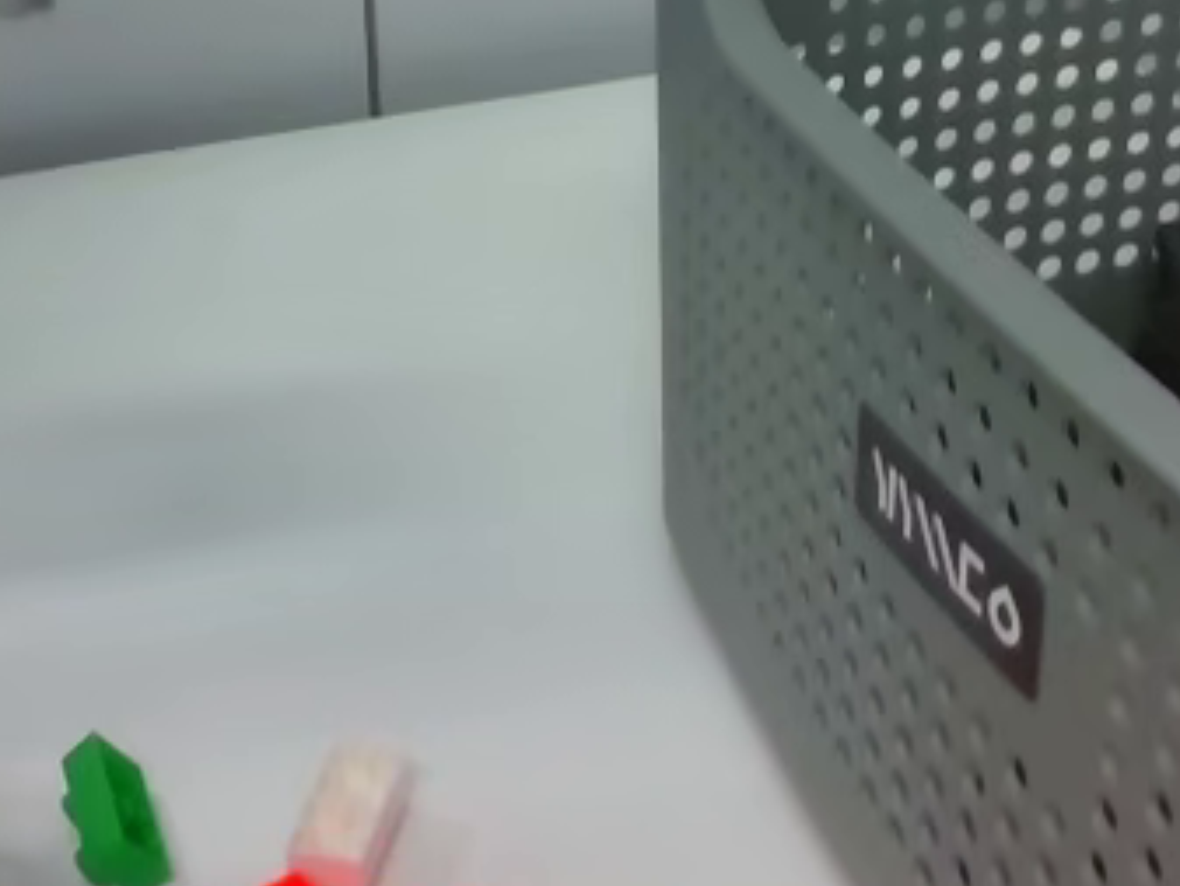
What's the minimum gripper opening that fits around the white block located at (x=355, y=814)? 1.9 centimeters
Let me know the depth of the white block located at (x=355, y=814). 42.3 centimeters
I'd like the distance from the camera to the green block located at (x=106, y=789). 42.6 centimeters
